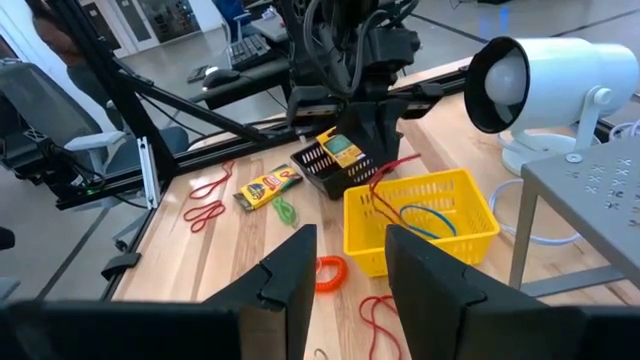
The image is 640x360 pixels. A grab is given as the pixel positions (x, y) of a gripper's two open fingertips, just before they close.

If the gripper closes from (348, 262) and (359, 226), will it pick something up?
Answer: No

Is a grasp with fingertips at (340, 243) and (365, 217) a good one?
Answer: No

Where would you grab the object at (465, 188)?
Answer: [[331, 252], [376, 234]]

